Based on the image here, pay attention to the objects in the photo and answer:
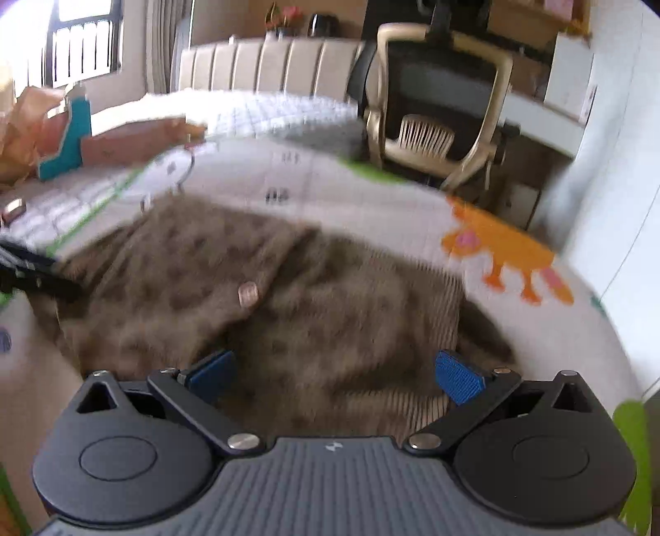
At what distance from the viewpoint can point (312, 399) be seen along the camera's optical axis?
161mm

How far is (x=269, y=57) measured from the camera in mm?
1295

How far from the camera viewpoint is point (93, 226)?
30.7cm

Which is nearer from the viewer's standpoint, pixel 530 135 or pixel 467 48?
pixel 467 48

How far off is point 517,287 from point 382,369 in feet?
0.731

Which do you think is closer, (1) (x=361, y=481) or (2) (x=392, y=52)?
(1) (x=361, y=481)

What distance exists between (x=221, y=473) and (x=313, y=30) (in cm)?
217.1

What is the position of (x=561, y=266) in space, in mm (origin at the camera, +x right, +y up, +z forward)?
(318, 18, 342)

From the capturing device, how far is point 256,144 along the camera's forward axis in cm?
49.9

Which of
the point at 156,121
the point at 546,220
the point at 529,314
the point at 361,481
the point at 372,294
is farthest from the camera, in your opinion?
the point at 546,220

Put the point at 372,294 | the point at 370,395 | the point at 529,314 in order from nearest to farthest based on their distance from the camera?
the point at 370,395 → the point at 372,294 → the point at 529,314

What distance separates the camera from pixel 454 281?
22.9cm

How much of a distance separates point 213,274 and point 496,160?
102.1 centimetres

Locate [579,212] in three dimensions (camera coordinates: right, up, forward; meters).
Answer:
(0.968, 0.262, 0.902)

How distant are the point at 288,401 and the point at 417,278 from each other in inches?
5.16

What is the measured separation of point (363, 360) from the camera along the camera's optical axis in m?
0.174

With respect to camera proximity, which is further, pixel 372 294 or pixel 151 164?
pixel 151 164

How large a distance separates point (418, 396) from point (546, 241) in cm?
146.6

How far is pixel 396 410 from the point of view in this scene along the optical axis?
155 mm

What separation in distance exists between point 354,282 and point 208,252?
11.4 cm

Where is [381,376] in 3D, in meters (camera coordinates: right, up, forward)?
(0.028, -0.056, 0.170)

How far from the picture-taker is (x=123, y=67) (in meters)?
1.617

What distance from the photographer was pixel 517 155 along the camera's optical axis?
1468 millimetres
